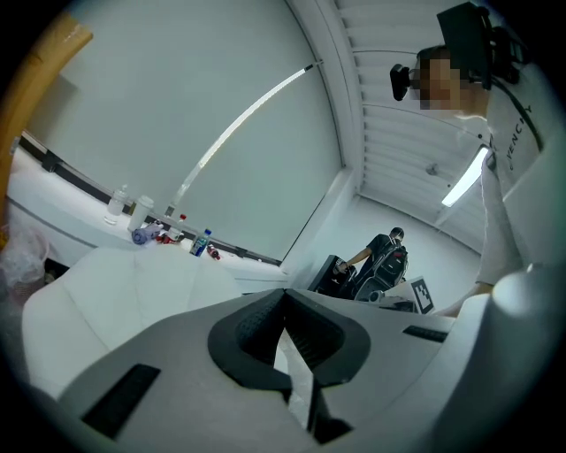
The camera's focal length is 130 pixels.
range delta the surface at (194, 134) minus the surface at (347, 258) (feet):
-7
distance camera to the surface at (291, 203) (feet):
6
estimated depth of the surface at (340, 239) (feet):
10
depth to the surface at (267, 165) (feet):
4
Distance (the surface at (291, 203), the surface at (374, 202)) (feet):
9
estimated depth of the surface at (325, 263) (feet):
8
